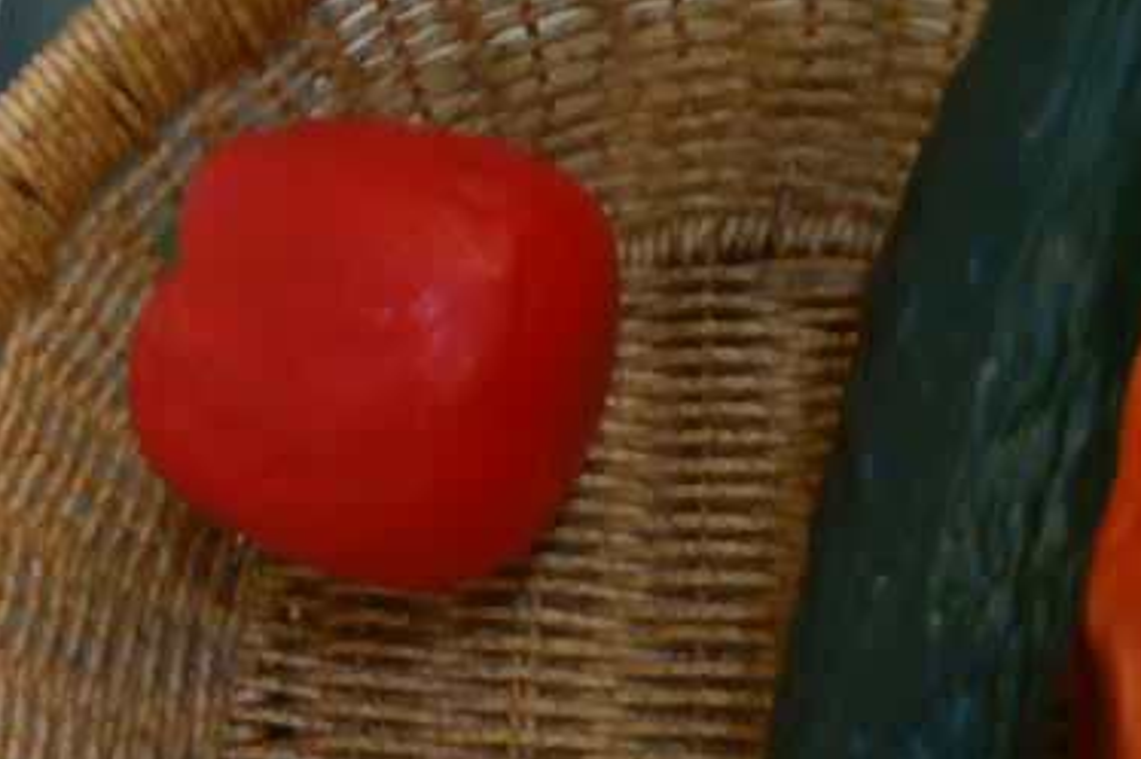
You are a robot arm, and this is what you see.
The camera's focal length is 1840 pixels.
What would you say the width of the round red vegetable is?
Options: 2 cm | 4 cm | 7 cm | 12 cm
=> 7 cm
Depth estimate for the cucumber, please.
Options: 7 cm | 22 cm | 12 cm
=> 22 cm
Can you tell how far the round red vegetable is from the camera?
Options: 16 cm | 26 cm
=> 26 cm
